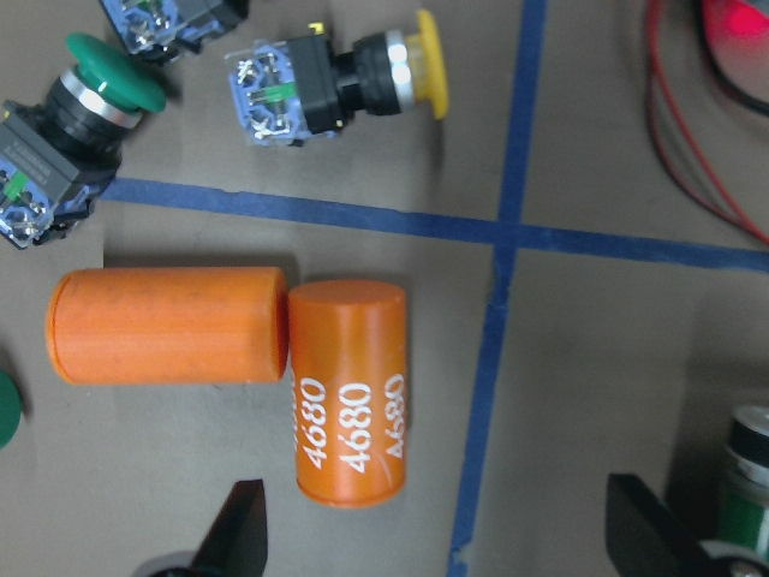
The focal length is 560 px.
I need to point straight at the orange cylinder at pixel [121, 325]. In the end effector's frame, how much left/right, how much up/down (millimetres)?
left 110 / up 40

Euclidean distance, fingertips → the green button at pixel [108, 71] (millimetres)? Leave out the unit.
179

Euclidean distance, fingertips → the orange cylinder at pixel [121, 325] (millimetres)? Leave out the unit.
126

